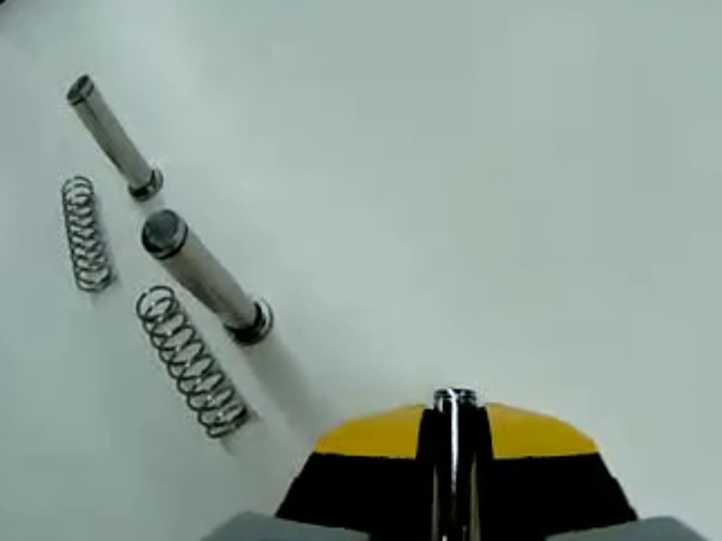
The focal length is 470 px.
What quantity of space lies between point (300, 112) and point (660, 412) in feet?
0.57

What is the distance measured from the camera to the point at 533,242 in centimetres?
14.8

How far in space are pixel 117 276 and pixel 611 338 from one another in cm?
17.6

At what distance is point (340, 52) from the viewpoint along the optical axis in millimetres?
203

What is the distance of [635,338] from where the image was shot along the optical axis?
0.418 ft

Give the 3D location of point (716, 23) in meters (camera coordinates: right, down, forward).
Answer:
(0.198, -0.135, 0.182)

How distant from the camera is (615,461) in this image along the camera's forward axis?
114 millimetres

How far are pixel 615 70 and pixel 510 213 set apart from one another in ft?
0.32

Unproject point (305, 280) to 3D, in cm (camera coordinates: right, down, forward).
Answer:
(-1.9, 0.4, 15.6)

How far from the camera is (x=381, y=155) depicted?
17.3cm

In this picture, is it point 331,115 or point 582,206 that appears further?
point 331,115

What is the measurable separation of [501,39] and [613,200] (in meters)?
0.10

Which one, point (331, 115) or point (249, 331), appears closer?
point (249, 331)

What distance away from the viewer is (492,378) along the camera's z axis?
132 millimetres

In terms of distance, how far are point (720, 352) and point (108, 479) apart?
8.15 inches

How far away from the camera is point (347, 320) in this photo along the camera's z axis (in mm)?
147

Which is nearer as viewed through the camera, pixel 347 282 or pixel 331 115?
pixel 347 282

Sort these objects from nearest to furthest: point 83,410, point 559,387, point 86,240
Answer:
point 559,387 < point 83,410 < point 86,240

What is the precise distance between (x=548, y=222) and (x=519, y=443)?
89 mm

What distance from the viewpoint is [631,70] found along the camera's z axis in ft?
0.57

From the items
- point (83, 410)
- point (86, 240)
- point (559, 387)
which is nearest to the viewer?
point (559, 387)

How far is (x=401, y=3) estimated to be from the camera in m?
0.22

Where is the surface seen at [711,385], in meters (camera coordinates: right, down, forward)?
(0.105, 0.042, 0.115)
